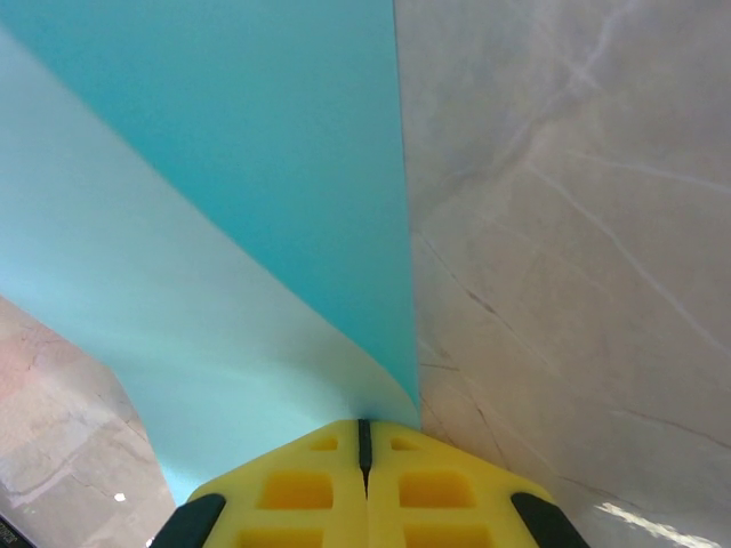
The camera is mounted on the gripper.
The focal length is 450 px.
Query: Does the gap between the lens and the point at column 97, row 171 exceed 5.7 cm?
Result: yes
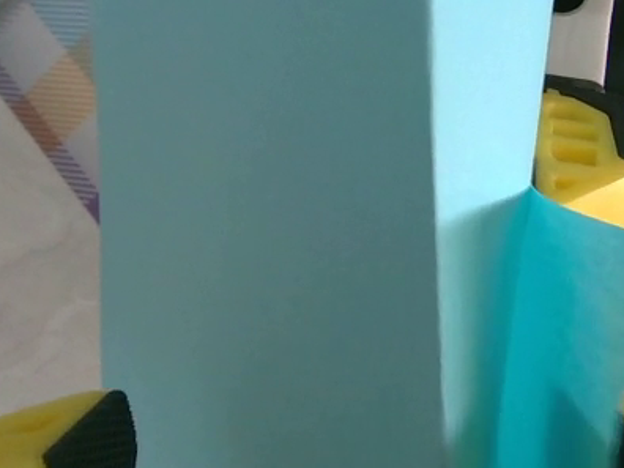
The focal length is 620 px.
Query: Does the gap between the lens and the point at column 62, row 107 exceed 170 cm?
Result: no
